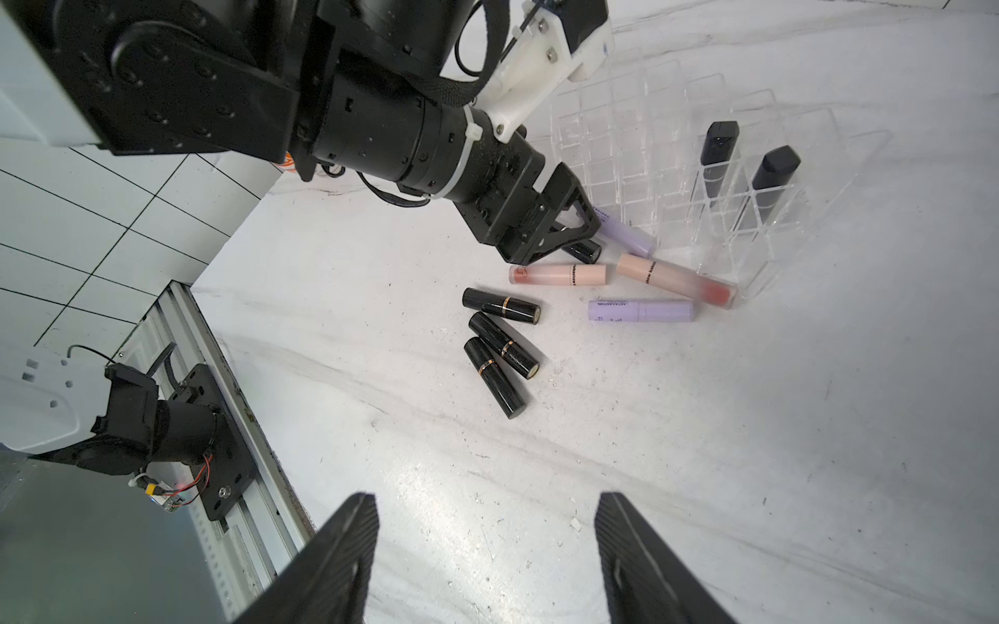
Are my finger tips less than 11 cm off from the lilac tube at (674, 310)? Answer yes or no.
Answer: no
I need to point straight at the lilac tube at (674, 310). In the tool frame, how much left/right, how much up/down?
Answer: right by 15.4 cm, down by 3.9 cm
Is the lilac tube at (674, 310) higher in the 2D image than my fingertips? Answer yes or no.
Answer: yes
